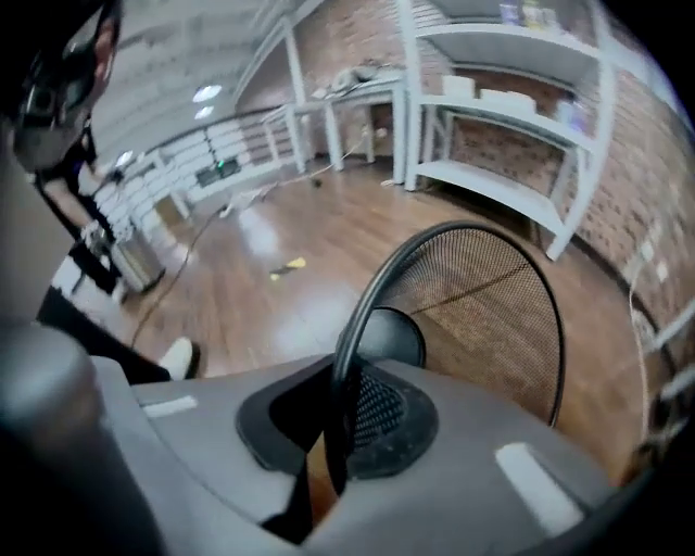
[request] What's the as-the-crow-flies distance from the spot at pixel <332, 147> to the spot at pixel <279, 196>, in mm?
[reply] The 3D distance between the spot at pixel <332, 147> and the spot at pixel <279, 196> comes to 746 millimetres.
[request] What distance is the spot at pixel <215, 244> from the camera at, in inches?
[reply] From the lens, the spot at pixel <215, 244> is about 31.4 inches away.
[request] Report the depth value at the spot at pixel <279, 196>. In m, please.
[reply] The spot at pixel <279, 196> lies at roughly 1.167 metres from the camera.
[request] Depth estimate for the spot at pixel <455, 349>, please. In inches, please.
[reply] The spot at pixel <455, 349> has a depth from the camera of 14.0 inches.
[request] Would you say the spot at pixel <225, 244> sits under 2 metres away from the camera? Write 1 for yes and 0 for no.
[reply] 1
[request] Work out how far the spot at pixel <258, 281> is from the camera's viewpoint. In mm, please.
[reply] The spot at pixel <258, 281> sits 564 millimetres from the camera.
